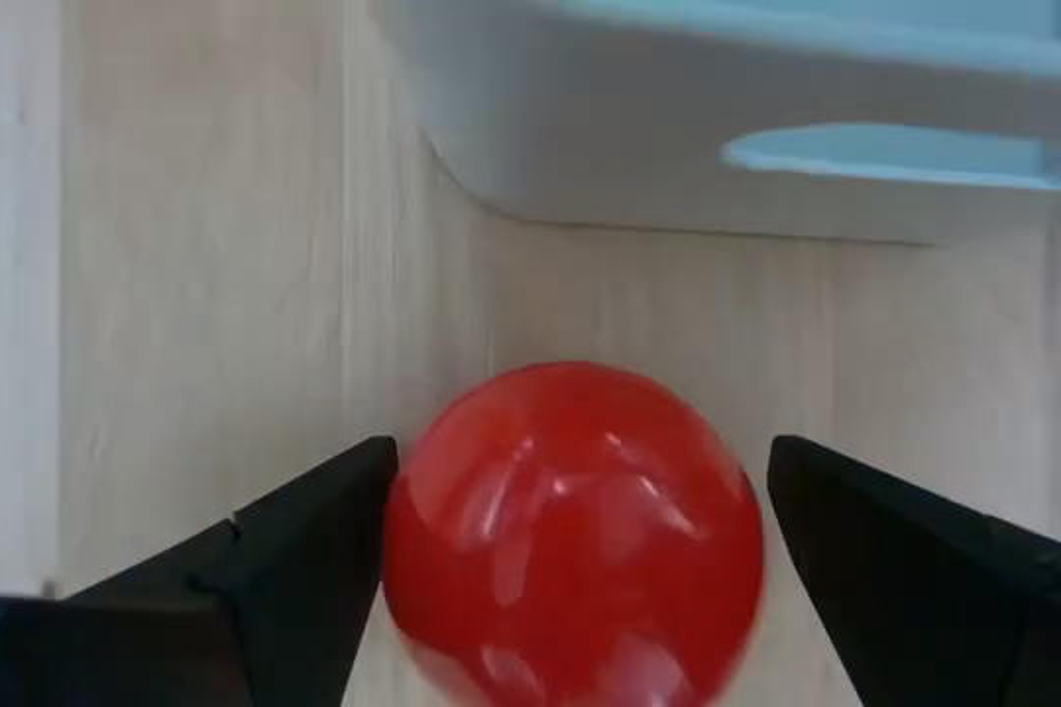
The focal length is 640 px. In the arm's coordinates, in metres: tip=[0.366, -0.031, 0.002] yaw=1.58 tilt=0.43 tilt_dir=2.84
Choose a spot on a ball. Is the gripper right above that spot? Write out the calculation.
Ball: at (572, 560)
Going straight down, the gripper lands at: (590, 470)
Offset right in the image: about -0.009 m
Offset up in the image: about -0.008 m
Image right, in the arm's axes = (cos(yaw), sin(yaw)) = (cos(1.58), sin(1.58)) = (-0.009, 1.000)
Image up, in the arm's axes = (-sin(yaw), cos(yaw)) = (-1.000, -0.009)
Move = offset right * image right + offset up * image up = -0.009 * (-0.009, 1.000) + (-0.008) * (-1.000, -0.009) = (0.008, -0.009) m
Target = tip + move = (0.366, -0.031) + (0.008, -0.009) = (0.374, -0.040) m
Length of the move = sqrt(0.008^2 + (-0.009)^2) = 0.012 m
Lined up (within 0.02 m)? 0.012 < 0.02, so yes
